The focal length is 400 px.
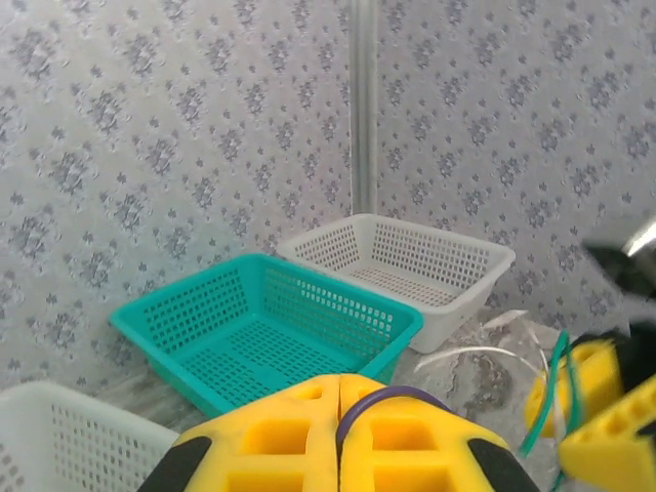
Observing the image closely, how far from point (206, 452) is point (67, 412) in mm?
442

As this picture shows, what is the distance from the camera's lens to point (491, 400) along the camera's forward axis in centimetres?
50.7

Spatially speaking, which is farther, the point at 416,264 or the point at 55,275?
the point at 416,264

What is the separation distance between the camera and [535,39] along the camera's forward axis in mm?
598

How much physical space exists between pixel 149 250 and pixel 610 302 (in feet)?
2.35

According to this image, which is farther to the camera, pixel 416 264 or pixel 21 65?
pixel 416 264

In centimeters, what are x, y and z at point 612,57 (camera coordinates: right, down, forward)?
(38.3, -25.9, 54.5)

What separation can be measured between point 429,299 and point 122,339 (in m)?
0.50

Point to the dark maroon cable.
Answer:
(395, 393)

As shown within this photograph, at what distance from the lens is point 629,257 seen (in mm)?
197

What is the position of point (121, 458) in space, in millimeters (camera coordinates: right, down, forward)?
(-190, 190, 357)

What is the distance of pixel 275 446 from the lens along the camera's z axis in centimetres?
7.3

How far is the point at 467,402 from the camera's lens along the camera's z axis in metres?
0.51

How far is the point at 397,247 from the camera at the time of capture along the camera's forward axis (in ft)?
2.71

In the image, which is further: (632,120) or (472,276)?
(472,276)

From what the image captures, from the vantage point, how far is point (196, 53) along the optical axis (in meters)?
0.56

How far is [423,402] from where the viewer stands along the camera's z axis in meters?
0.08

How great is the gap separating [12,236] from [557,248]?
0.77 metres
